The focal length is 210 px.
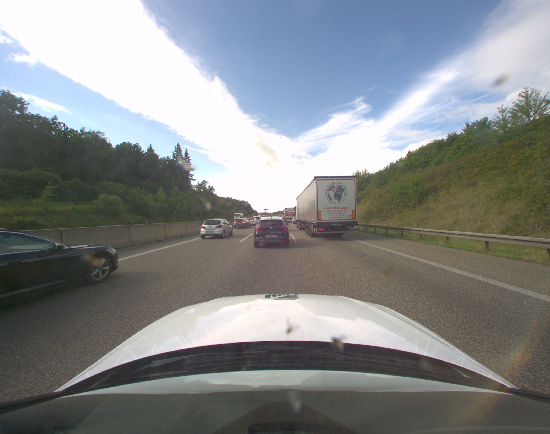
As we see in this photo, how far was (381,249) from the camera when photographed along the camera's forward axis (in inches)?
364

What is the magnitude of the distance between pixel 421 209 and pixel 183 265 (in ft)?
75.3

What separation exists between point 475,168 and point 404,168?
2205cm

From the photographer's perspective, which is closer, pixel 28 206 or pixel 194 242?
pixel 194 242

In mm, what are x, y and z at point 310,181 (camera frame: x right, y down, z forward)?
(1931, -2094, 12551)

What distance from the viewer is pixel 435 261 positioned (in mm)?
6672

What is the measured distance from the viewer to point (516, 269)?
5.61m

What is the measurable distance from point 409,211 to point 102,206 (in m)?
47.0

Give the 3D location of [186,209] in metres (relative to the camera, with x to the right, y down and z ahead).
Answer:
(-30.38, -2.13, 67.63)

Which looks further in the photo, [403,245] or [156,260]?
[403,245]

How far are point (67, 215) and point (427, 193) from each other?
4821 cm

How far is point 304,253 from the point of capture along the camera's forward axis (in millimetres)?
8477

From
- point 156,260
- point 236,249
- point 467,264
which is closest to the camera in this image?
point 467,264

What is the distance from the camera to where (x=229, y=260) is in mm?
7436

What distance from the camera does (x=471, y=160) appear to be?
22.3 meters

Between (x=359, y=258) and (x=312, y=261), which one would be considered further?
(x=359, y=258)

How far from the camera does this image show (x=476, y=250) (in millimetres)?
8687

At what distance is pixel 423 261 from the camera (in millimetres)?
6706

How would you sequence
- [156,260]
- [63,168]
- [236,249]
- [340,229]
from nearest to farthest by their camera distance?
[156,260] < [236,249] < [340,229] < [63,168]

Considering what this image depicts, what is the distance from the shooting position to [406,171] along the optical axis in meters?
40.7

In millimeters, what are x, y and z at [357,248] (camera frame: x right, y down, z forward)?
(3633, 1510, 9493)

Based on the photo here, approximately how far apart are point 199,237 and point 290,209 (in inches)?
1583

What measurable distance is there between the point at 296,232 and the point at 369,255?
41.7 ft
